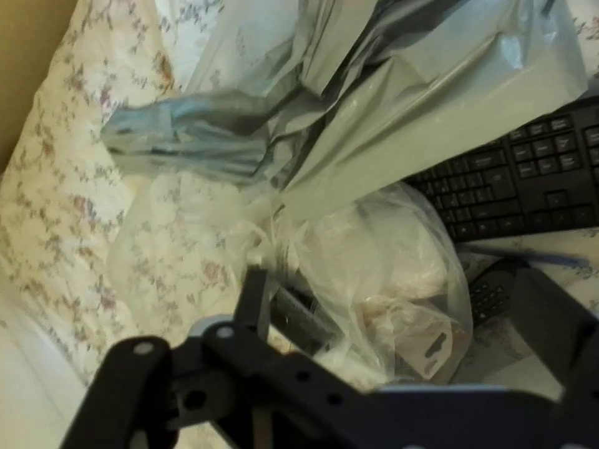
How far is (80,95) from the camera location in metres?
0.82

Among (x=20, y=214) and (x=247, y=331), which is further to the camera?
(x=20, y=214)

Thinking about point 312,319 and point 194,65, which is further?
point 194,65

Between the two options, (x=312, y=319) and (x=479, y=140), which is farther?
(x=312, y=319)

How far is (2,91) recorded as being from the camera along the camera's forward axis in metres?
1.03

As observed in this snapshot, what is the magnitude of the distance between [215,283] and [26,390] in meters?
0.69

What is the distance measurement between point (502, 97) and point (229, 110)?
0.21 meters

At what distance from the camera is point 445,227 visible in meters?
0.54

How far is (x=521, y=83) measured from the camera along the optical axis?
12.65 inches

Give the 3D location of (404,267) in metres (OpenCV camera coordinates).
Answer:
(0.117, 0.049, 0.508)

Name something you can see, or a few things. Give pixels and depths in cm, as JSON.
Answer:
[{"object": "sack", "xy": [435, 106], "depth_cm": 35.5}, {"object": "keyboard", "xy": [585, 171], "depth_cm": 43.6}]

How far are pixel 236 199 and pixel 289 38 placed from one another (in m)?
0.34

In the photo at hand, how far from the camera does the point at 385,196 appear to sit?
19.31 inches

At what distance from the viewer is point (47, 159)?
0.96 meters

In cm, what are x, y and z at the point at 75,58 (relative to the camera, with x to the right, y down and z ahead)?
(-38.5, -28.5, 79.6)

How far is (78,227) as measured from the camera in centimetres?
97.3

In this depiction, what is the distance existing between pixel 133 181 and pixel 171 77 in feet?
0.74

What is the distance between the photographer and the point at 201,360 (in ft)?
0.37
